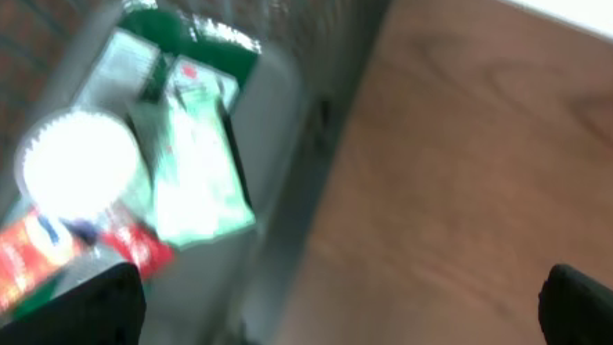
Measured at the fingertips, my distance to the red packet located at (22, 255) is 363 millimeters.
The approach depth from the fingertips to the pale green pouch located at (201, 207) is about 254 millimeters.
I need to move sideways to line up with the pale green pouch located at (201, 207), and the move is 120 millimeters left.
